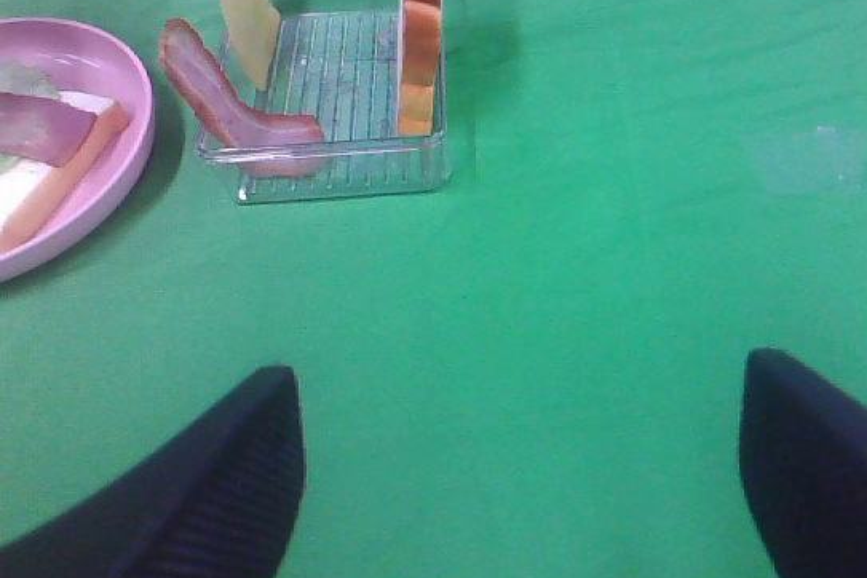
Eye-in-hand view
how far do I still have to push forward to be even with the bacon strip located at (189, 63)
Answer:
Around 0.322 m.
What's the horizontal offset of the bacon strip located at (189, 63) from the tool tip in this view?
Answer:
Left: 0.162 m.
